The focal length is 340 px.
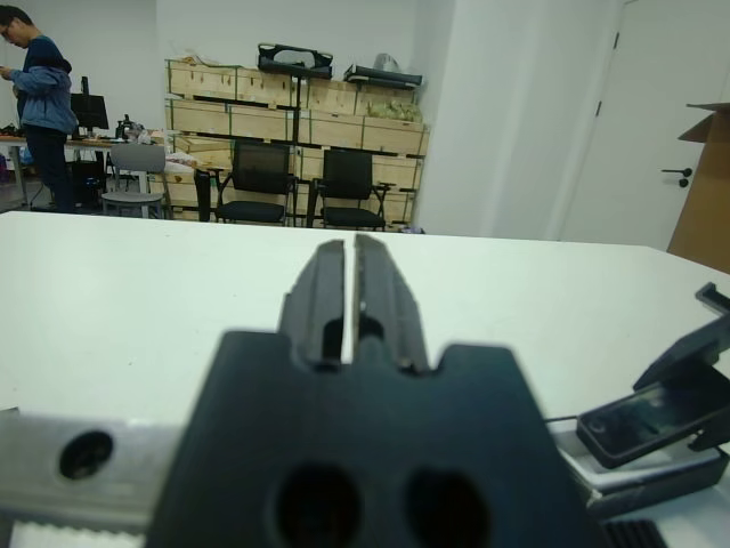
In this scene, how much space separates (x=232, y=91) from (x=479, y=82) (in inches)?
70.40

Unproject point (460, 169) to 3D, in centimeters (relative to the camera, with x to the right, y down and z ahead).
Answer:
(83.6, -79.6, 250.6)

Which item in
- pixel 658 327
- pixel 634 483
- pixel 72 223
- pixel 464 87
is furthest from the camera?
pixel 464 87

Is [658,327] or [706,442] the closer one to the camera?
[706,442]

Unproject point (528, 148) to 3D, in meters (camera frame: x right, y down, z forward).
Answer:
(1.314, -0.926, 2.441)

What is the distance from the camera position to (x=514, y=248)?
639 mm

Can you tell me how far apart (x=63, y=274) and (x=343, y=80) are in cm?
262.8

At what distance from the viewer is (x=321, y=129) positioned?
2.590 metres

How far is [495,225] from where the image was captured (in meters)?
2.649

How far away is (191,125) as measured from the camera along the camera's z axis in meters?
2.594

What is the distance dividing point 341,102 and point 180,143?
130.0 cm

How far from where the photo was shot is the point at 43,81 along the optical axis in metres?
1.957

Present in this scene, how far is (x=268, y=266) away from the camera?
0.448 meters

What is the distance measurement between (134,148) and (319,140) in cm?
132.3

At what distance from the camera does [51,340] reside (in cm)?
26.5

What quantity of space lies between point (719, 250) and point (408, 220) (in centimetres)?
186.6

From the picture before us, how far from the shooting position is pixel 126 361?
252 mm

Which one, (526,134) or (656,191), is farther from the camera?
(526,134)

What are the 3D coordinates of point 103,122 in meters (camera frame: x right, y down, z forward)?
(-2.372, -1.487, 3.221)

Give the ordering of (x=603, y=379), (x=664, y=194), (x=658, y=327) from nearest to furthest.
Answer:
(x=603, y=379), (x=658, y=327), (x=664, y=194)

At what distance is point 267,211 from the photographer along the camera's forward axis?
2.322 meters

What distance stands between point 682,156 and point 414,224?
1.620 metres
